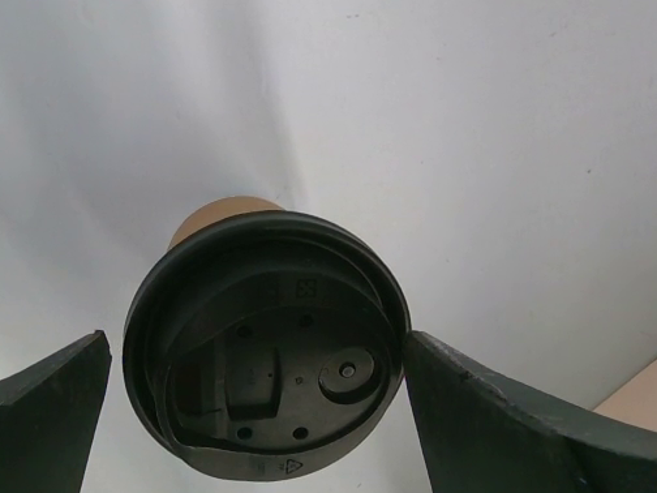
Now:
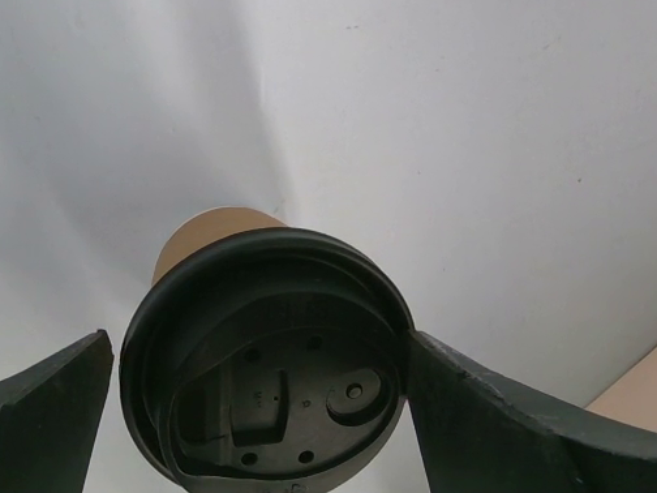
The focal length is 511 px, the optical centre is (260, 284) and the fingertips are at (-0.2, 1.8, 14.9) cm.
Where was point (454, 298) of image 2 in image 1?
[460, 292]
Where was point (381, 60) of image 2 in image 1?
[385, 50]
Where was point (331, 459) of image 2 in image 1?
[325, 436]
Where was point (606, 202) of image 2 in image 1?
[618, 197]
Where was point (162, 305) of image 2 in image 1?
[161, 283]
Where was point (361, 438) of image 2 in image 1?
[355, 417]
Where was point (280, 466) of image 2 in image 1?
[275, 441]
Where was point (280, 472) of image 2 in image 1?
[275, 447]
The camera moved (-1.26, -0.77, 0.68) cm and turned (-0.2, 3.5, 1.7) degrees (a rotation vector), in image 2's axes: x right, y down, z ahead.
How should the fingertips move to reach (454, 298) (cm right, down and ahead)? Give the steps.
Same point in image 1: (460, 292)
Lens distortion: small
Corrected for the turn = (460, 292) rotated by (0.2, -3.5, -1.7) degrees = (425, 285)
Parallax in x = 425 - 454 = -29 px
Pixels from centre = 425 - 260 = 165 px
Depth = (focal length * move right - pixels from centre * move ahead) / parallax = (511 * (-1.26) - 165 * 0.68) / (-29) = (-643.86 - 112.2) / (-29) = -756.06 / (-29) = 26.1 cm
Right of the camera = (x - centre x) * depth / focal length = (454 - 260) * 26.1 / 511 = 9.9 cm
Down from the camera = (y - centre y) * depth / focal length = (298 - 284) * 26.1 / 511 = 0.7 cm
Offset = (right, down, depth) - fingertips = (9.9, 0.7, 26.1) - (-0.2, 1.8, 14.9) = (10.1, -1.1, 11.2) cm
Is that point where the fingertips would close? no
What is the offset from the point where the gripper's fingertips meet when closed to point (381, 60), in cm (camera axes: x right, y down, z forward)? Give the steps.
Same point in image 1: (385, 50)
Lens distortion: small
Corrected for the turn = (385, 50) rotated by (0.2, -3.5, -1.7) degrees = (346, 48)
Parallax in x = 346 - 381 = -35 px
Pixels from centre = 346 - 260 = 86 px
Depth = (focal length * move right - pixels from centre * move ahead) / parallax = (511 * (-1.26) - 86 * 0.68) / (-35) = (-643.86 - 58.48) / (-35) = -702.34 / (-35) = 20.1 cm
Right of the camera = (x - centre x) * depth / focal length = (381 - 260) * 20.1 / 511 = 4.8 cm
Down from the camera = (y - centre y) * depth / focal length = (60 - 284) * 20.1 / 511 = -8.8 cm
Offset = (right, down, depth) - fingertips = (4.8, -8.8, 20.1) - (-0.2, 1.8, 14.9) = (5.0, -10.6, 5.2) cm
Is that point where the fingertips would close? no
